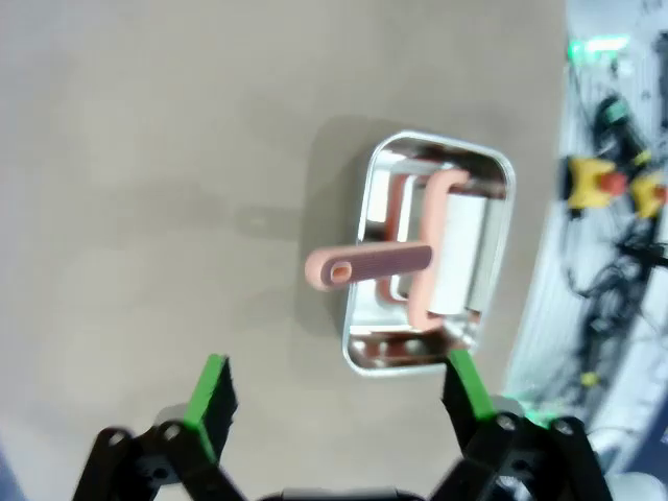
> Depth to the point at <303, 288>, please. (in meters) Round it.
Its depth is about 0.31 meters.
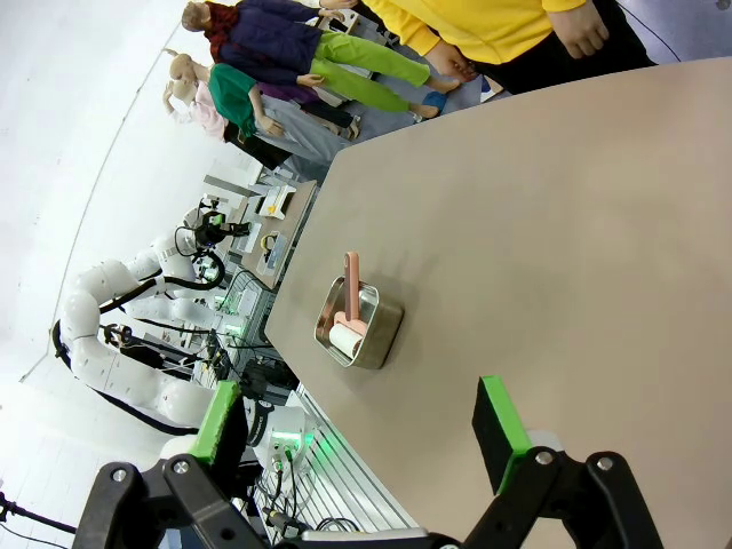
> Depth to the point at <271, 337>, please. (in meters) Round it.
Its depth is about 1.11 meters.
